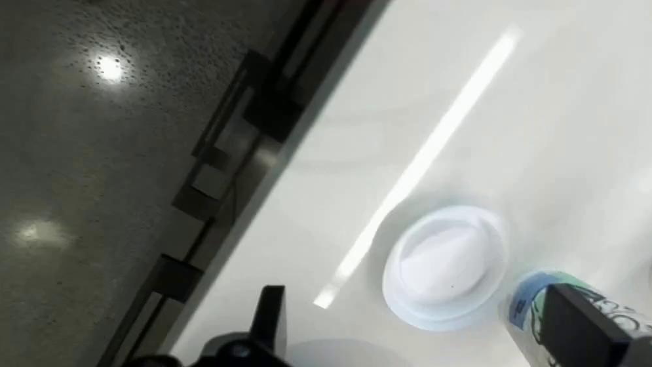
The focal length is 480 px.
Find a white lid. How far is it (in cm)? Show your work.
Position in the image: (447, 257)
Edges: (403, 320), (488, 212)
Size in the image = sqrt((488 - 403)^2 + (320 - 212)^2) = 137 px
Physical size ≈ 9.6 cm
Distance = focal length * physical size / size in the image = 480 * 9.6 / 137 = 33.6 cm
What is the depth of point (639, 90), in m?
0.308
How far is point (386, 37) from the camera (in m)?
0.271
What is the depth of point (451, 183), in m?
0.315
